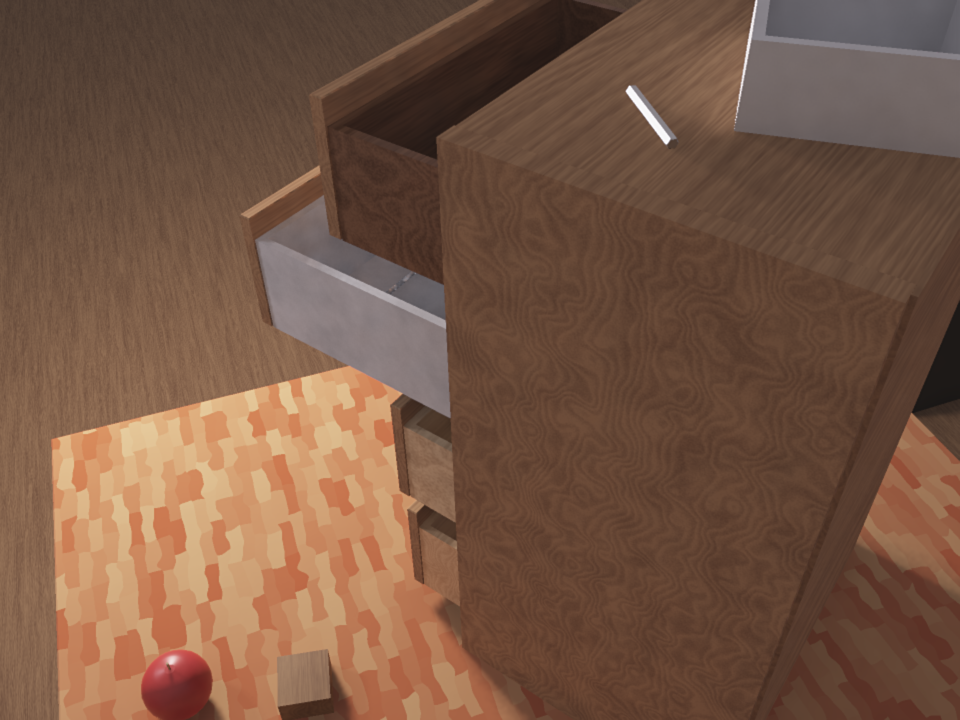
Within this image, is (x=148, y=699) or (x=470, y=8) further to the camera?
(x=148, y=699)

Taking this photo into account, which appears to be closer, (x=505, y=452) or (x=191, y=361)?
(x=505, y=452)

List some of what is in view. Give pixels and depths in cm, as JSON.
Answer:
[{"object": "block", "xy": [304, 685], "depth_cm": 90.9}]

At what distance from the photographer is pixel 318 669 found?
92.1 cm

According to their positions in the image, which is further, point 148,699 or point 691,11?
point 148,699

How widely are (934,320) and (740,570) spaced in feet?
0.704

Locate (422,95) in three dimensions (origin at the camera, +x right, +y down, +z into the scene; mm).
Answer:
(-46, -210, 739)

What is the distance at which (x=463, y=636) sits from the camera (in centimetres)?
95.3

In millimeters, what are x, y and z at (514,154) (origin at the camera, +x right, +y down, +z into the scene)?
(21, -123, 556)

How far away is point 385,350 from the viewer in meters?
0.794

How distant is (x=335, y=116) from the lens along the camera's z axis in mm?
677

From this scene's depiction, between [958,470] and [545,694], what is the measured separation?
598 mm

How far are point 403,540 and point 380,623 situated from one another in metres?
0.110

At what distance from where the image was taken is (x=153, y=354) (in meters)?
2.575

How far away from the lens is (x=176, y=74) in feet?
12.685

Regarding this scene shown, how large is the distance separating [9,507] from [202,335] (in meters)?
0.689

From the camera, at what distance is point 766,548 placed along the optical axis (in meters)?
0.604

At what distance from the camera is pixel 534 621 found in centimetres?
84.5
